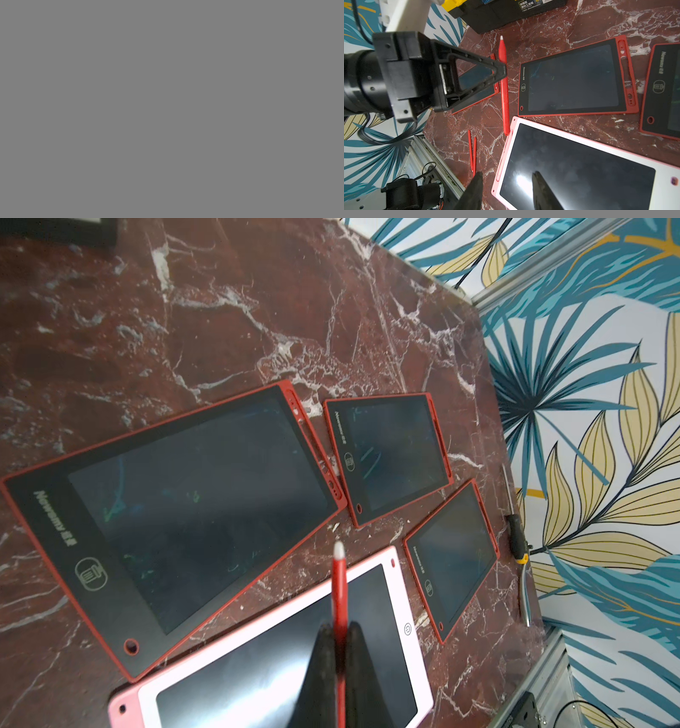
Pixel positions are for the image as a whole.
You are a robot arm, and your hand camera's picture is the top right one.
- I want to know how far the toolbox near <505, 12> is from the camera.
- ~0.380 metres
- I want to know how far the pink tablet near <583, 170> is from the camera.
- ~0.234 metres
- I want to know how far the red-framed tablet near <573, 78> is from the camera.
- ~0.282 metres
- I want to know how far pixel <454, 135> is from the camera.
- ~0.436 metres
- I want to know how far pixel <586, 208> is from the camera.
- ~0.219 metres
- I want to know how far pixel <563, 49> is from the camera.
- ~0.312 metres
